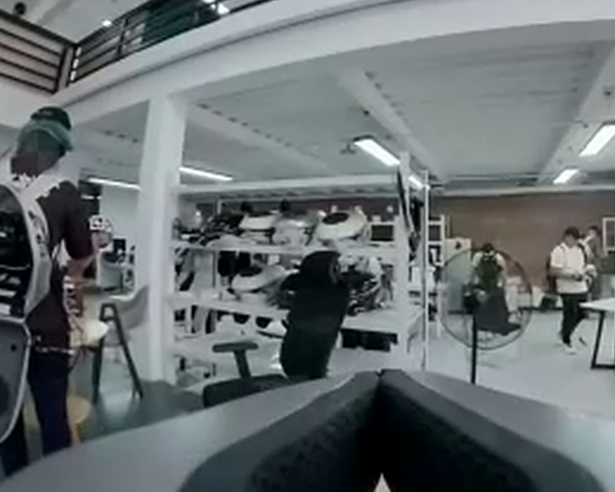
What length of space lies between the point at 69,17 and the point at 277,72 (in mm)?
6953

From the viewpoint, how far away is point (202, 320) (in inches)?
142.42

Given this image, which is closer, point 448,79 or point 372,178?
point 372,178

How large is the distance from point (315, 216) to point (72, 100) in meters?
3.27

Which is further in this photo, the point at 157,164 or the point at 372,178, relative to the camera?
the point at 157,164

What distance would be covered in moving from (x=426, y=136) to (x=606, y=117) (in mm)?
2198

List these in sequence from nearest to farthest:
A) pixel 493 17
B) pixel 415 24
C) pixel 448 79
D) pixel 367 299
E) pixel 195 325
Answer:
pixel 493 17 → pixel 415 24 → pixel 367 299 → pixel 448 79 → pixel 195 325

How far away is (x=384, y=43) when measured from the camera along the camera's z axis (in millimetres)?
1828

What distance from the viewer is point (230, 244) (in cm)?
249.9

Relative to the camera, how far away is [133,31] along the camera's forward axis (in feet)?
11.42

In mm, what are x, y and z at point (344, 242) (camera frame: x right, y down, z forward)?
(216, -19, 2138)

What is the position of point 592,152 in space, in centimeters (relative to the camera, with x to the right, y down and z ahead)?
(333.0, -104.6, 327.0)

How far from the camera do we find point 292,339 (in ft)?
6.25

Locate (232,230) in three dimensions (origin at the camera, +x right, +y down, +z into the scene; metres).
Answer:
(-0.535, -0.105, 2.600)

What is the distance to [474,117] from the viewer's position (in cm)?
343.2

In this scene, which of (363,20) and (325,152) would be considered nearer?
(363,20)

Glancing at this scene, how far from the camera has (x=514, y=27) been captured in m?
1.46

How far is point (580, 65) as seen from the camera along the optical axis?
2048mm

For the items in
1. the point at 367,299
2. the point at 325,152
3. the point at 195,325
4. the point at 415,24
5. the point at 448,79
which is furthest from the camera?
the point at 325,152

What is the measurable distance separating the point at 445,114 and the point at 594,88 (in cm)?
159.6

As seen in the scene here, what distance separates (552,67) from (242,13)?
2449 mm

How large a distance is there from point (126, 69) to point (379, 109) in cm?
241.1

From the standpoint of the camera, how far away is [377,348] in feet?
9.23
